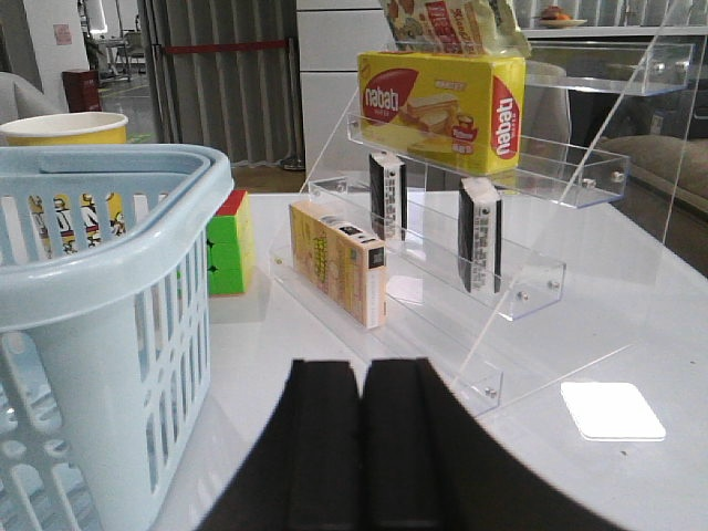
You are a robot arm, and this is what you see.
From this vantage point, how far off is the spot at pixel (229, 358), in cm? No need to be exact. 47 cm
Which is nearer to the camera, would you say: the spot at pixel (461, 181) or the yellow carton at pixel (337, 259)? The spot at pixel (461, 181)
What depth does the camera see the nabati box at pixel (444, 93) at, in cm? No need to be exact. 47 cm
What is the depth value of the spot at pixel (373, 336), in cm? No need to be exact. 50 cm
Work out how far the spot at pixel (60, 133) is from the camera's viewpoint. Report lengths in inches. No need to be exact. 20 in
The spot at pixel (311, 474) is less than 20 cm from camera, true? Yes
